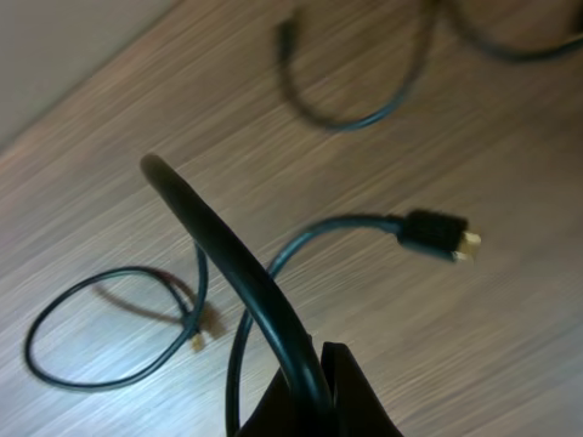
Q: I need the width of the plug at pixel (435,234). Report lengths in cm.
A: 3.1
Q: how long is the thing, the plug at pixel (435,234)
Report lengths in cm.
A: 5.9
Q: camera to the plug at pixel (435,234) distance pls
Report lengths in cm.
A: 30.0
